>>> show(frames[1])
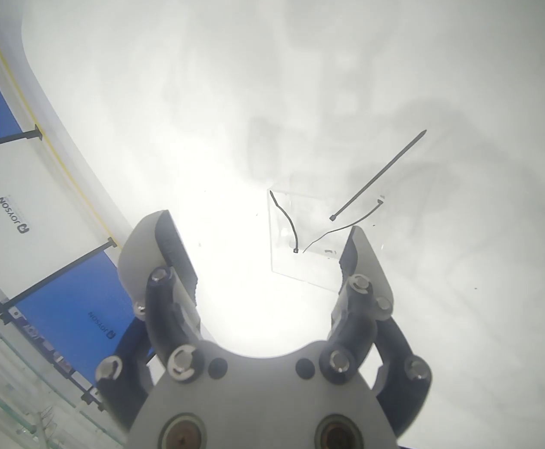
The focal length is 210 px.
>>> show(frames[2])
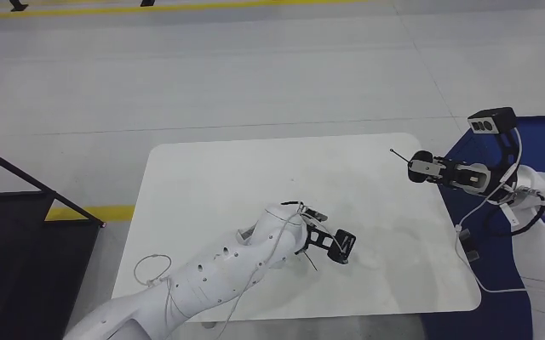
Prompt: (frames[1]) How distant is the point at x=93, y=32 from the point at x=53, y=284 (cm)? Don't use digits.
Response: two hundred ninety centimetres

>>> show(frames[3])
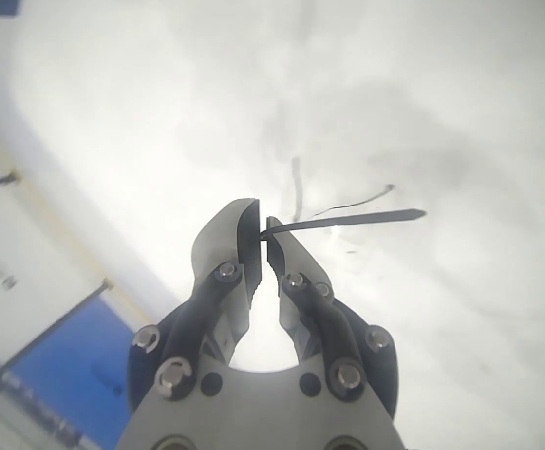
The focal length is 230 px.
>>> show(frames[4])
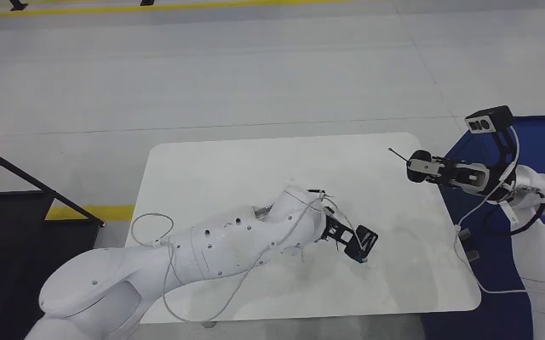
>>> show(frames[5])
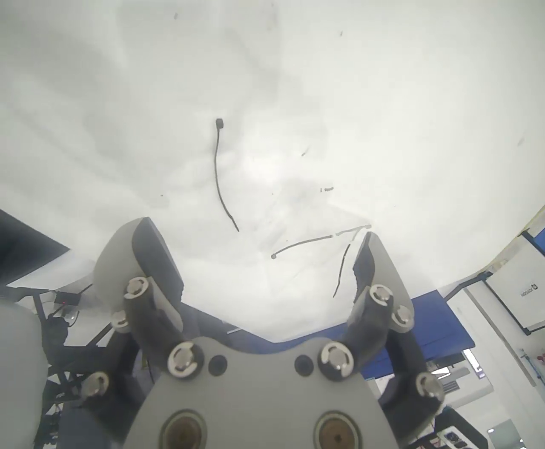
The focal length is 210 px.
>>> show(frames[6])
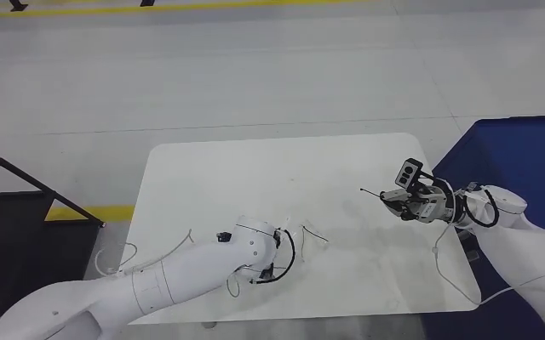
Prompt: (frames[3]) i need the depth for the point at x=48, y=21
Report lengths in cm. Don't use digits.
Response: twenty-six centimetres

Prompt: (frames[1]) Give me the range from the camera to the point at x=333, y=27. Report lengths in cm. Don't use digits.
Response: thirteen centimetres

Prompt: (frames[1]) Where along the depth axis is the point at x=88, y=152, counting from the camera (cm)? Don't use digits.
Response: thirty-five centimetres

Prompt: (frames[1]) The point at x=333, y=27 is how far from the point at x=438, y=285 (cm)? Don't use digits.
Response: twenty-two centimetres

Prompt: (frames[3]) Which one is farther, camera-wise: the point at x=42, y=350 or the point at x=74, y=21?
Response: the point at x=42, y=350

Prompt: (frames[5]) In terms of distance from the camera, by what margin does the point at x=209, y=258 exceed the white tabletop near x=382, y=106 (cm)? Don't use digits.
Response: eight centimetres

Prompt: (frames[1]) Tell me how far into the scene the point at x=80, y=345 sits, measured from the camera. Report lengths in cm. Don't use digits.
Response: two hundred three centimetres

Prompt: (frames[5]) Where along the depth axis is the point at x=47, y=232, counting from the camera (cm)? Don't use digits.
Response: fourteen centimetres

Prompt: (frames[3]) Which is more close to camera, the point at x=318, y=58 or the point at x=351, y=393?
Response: the point at x=351, y=393

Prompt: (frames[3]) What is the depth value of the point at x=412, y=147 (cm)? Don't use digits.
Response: nineteen centimetres

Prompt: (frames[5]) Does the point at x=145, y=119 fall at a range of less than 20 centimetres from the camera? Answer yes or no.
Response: yes

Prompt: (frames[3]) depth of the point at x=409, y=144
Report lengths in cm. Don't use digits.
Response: nineteen centimetres

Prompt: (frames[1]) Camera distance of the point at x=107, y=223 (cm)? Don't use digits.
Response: two hundred thirty centimetres

